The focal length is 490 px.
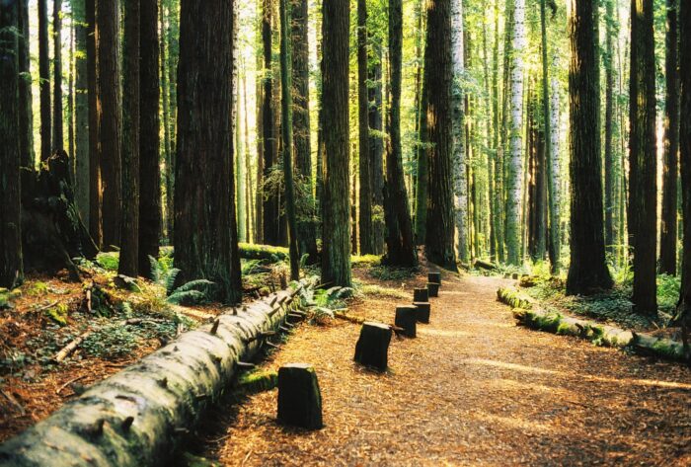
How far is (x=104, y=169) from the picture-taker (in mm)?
11609

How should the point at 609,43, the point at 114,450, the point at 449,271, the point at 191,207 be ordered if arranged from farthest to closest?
the point at 609,43
the point at 449,271
the point at 191,207
the point at 114,450

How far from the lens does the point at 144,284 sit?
7711mm

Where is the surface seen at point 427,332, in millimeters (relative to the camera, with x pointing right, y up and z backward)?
(1415, -1694, -8453)

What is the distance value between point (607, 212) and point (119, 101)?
21650mm

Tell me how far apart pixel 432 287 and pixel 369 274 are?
93.1 inches

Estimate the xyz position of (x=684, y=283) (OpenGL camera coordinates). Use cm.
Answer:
(511, -76, -743)

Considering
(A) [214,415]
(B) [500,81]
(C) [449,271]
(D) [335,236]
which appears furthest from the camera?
(B) [500,81]

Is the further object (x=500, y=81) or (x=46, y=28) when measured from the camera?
(x=500, y=81)

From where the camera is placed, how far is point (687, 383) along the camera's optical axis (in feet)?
17.8

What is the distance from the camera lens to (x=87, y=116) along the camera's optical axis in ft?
56.9

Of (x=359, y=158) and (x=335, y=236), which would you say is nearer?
(x=335, y=236)

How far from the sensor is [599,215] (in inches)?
419

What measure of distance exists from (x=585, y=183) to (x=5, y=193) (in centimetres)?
1043

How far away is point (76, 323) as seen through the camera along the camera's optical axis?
529cm

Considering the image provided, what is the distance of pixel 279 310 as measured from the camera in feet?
22.7

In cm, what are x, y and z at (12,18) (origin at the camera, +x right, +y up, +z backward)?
(-401, 259, -593)

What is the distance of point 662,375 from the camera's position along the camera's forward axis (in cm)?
582

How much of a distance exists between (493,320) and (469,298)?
229cm

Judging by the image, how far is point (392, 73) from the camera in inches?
518

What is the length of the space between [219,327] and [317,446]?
1.58m

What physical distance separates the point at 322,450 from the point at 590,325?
5.75m
